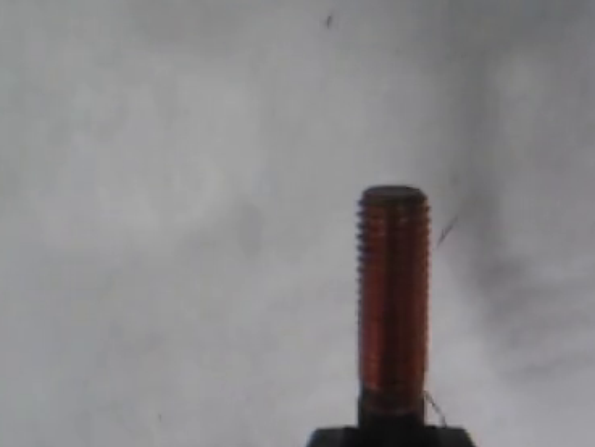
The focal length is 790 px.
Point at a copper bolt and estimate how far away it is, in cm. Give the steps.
Location: (392, 212)
Endpoints: (394, 186), (394, 413)
Size in the image = 413 - 186 = 227 px
Real size ~ 3.0 cm
Distance from the camera = focal length * real size / size in the image = 790 * 3.0 / 227 = 10.4 cm
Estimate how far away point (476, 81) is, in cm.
15.5
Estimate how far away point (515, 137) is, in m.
0.156
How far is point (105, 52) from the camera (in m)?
0.187
